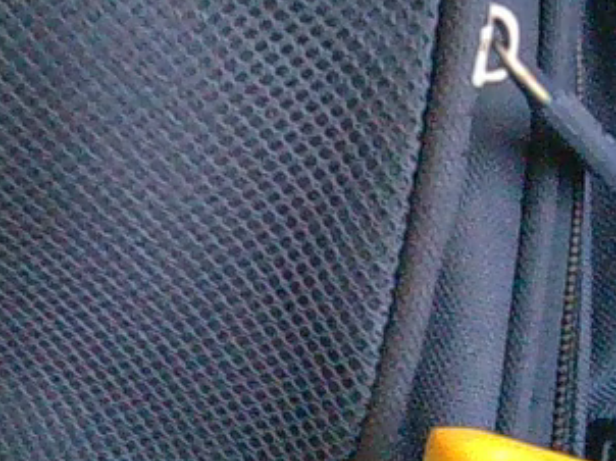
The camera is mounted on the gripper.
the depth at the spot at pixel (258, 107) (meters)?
0.102 m
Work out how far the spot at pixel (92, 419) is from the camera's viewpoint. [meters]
0.114 m
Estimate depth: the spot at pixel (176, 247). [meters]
0.106 m
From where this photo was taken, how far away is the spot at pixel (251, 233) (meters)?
0.106 m
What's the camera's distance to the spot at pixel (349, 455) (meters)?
0.111 m
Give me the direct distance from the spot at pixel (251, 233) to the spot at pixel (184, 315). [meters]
0.015 m
